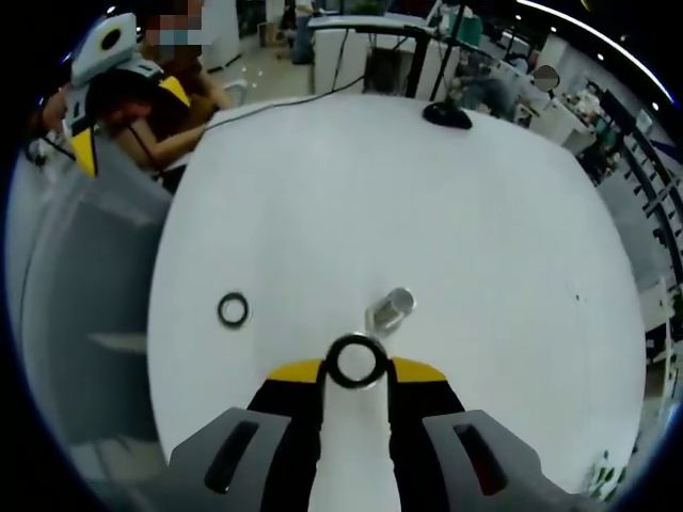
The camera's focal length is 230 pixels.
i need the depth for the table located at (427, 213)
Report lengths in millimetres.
about 249 millimetres

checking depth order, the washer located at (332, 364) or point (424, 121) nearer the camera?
the washer located at (332, 364)

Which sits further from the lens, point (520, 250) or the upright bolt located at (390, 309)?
point (520, 250)

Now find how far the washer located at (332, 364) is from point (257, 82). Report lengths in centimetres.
about 320.1 centimetres

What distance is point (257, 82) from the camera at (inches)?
about 79.8 inches

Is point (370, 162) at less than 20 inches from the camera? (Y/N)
Y

